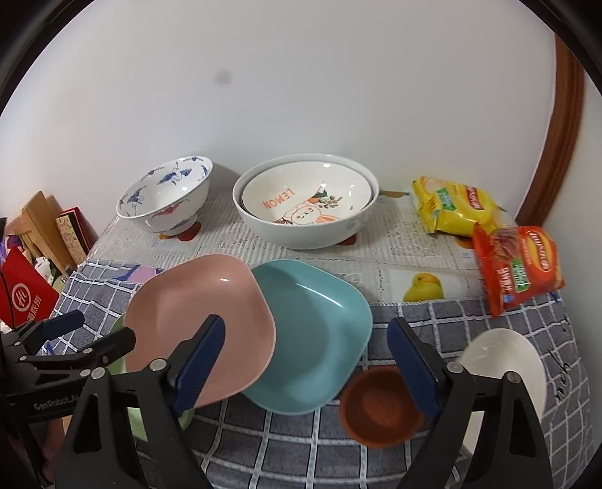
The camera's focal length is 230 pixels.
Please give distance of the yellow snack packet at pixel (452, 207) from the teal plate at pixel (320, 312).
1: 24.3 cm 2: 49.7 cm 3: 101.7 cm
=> 1: 24.3 cm
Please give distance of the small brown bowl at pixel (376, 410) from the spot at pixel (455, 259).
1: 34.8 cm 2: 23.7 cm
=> 2: 23.7 cm
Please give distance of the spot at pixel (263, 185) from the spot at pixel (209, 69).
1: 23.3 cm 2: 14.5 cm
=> 1: 23.3 cm
